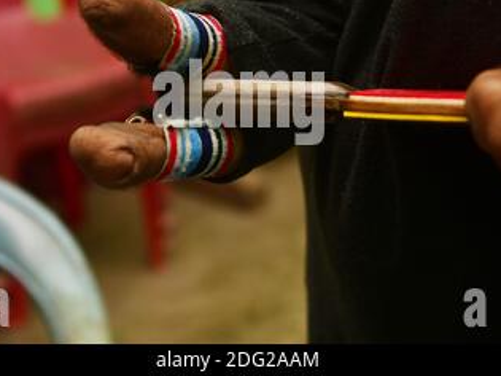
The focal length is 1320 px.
Seen from the camera, the beaded wristband at <196, 153> lies at a depth of 86.9 cm.
The physical width of the beaded wristband at <196, 153> comes out to 4.5 cm.
